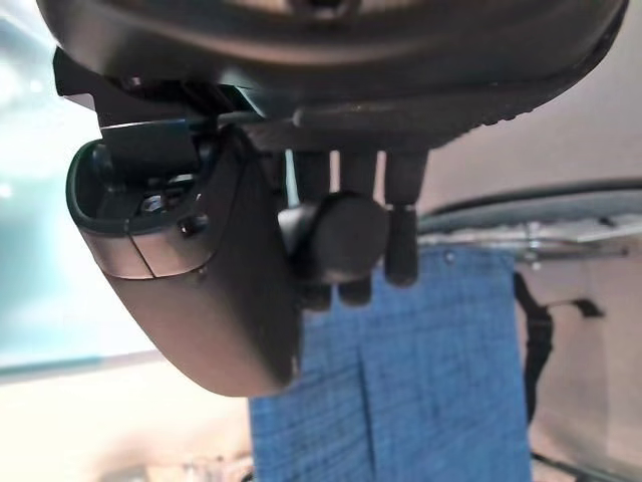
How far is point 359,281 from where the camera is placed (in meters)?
0.13

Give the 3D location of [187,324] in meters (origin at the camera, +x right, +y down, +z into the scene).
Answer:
(-0.028, 0.015, 0.064)

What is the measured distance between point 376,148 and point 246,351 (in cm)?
5.9

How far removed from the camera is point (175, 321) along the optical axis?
63mm

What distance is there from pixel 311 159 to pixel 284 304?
2.20 inches

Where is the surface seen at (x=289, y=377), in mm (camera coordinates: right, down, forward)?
(-8, 34, 82)

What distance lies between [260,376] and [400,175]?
88 millimetres

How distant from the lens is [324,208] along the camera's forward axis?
80 millimetres

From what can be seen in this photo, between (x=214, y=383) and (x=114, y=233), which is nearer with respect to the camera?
(x=114, y=233)

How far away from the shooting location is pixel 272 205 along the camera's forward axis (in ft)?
0.23

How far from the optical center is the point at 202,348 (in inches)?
2.69

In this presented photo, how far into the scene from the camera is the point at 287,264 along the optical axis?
0.253 ft

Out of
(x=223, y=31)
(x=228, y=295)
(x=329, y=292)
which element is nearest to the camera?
(x=223, y=31)

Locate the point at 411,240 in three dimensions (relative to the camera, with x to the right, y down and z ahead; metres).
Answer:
(0.040, -0.005, 0.130)

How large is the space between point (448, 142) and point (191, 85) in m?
0.05

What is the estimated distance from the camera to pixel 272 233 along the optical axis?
6.9 centimetres

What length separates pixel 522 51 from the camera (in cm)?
4.4

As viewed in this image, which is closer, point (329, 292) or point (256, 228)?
point (256, 228)

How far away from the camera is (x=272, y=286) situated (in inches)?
2.78

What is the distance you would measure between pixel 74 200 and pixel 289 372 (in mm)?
61

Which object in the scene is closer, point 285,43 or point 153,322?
point 285,43

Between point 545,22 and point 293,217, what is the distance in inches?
2.41

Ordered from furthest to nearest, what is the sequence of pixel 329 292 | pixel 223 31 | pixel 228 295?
1. pixel 329 292
2. pixel 228 295
3. pixel 223 31
